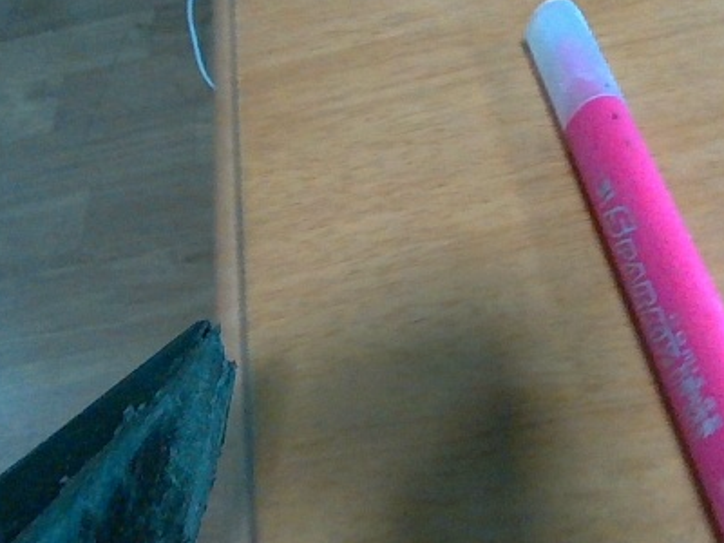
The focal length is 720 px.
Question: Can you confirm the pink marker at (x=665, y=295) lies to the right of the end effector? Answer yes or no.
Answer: yes

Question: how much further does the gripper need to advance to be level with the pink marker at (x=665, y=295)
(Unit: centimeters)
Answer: 3.0 cm

